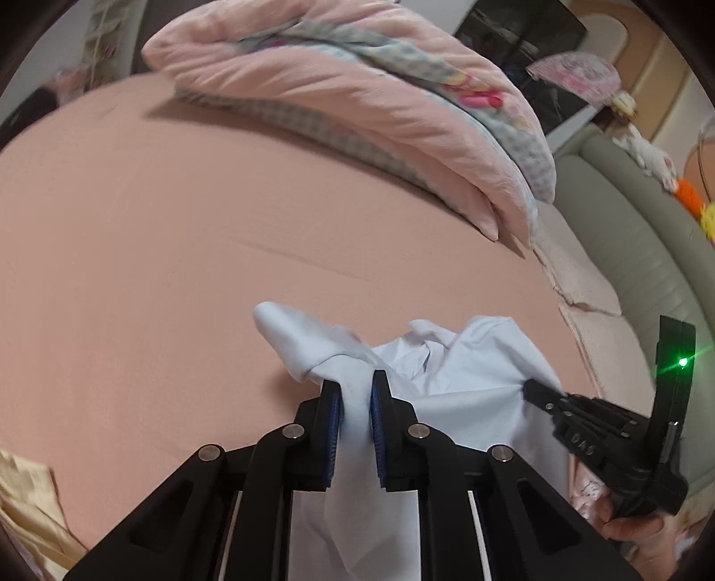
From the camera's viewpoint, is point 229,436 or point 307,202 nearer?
point 229,436

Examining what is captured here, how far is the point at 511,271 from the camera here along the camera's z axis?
0.51 metres

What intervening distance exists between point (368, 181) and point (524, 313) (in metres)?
0.38

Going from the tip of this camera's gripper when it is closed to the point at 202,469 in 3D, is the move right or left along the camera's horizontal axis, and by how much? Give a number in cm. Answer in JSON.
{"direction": "left", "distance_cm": 4.1}

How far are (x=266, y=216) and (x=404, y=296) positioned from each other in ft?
0.64

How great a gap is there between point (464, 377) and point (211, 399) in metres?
0.20

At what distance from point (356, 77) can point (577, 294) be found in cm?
73.1

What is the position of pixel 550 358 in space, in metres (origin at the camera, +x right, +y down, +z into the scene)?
(0.349, 0.097, 0.393)

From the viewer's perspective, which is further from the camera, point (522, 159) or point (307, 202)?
point (522, 159)

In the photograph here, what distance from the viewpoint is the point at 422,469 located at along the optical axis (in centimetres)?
6.5

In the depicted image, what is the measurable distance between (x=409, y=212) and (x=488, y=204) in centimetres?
21.1

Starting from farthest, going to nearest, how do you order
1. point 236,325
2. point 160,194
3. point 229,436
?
point 160,194 → point 236,325 → point 229,436

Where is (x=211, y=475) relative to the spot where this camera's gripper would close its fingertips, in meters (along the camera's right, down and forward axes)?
(-0.038, 0.011, -0.076)

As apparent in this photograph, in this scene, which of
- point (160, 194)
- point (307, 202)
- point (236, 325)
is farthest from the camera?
point (307, 202)

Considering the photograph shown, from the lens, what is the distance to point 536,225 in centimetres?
51.7

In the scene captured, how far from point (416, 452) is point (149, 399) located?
19.3 centimetres

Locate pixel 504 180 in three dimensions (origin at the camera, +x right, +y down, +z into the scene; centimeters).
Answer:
(29.0, -24.0, 43.8)

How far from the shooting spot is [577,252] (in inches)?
28.51

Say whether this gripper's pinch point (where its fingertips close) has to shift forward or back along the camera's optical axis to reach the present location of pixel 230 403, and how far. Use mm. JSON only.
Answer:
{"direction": "forward", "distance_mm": 52}

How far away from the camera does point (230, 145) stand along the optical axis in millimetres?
382

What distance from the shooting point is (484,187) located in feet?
1.54

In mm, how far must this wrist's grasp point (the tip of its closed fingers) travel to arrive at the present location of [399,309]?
188

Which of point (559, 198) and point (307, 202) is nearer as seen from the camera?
point (307, 202)

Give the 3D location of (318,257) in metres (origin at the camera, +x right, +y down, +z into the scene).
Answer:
(-0.042, -0.053, 0.306)

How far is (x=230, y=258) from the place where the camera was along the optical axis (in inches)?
10.12

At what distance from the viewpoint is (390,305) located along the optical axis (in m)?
0.31

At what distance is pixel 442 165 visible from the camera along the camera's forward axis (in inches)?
18.50
